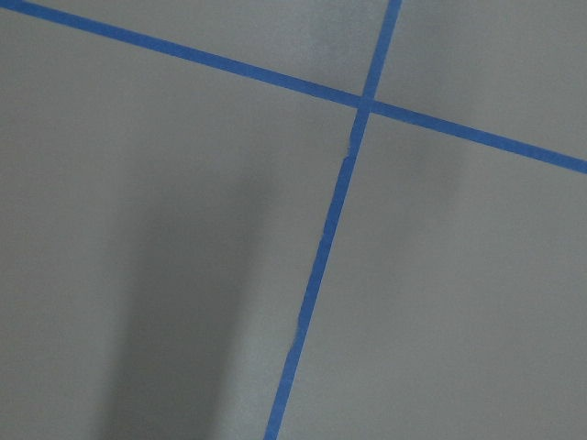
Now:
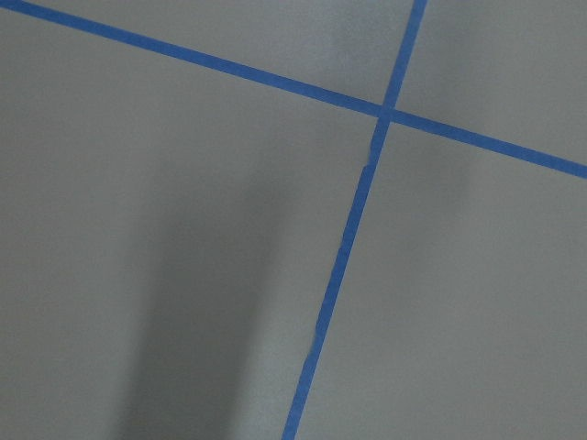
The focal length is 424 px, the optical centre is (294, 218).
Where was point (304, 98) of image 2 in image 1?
[282, 90]
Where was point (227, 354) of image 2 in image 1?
[210, 349]
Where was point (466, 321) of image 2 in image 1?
[448, 311]
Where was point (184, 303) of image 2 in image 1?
[165, 299]
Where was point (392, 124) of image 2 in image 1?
[371, 115]
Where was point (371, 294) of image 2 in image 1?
[352, 286]
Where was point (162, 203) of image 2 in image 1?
[141, 199]
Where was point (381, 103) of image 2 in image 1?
[360, 94]
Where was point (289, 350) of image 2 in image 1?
[271, 344]
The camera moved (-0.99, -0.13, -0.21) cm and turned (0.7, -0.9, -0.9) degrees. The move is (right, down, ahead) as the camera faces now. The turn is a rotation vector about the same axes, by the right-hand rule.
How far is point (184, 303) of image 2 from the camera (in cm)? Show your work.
In image 1: (165, 299)
Lens distortion: small
Without the rotation = (165, 299) rotated by (-0.7, 0.9, 0.9) degrees = (171, 302)
Parallax in x = 171 - 184 = -13 px
Pixels from centre = 171 - 294 = -123 px
Depth = (focal length * move right - pixels from centre * move ahead) / parallax = (424 * (-0.99) - (-123) * (-0.21)) / (-13) = (-419.76 - 25.83) / (-13) = -445.59 / (-13) = 34.3 cm
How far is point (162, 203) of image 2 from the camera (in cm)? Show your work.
In image 1: (141, 199)
Lens distortion: small
Without the rotation = (141, 199) rotated by (-0.7, 0.9, 0.9) degrees = (149, 202)
Parallax in x = 149 - 162 = -13 px
Pixels from centre = 149 - 294 = -145 px
Depth = (focal length * move right - pixels from centre * move ahead) / parallax = (424 * (-0.99) - (-145) * (-0.21)) / (-13) = (-419.76 - 30.45) / (-13) = -450.21 / (-13) = 34.6 cm
